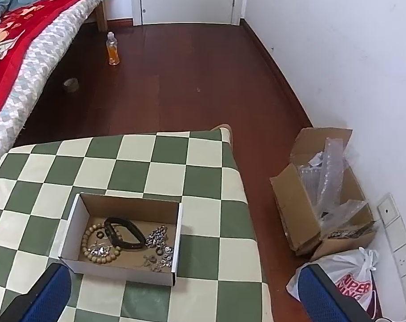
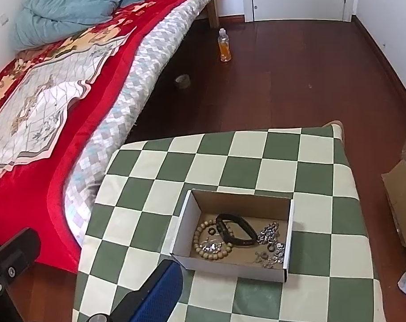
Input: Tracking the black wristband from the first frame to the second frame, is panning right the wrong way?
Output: no
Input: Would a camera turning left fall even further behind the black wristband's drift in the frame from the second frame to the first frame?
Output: no
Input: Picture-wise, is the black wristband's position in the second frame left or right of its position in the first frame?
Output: right
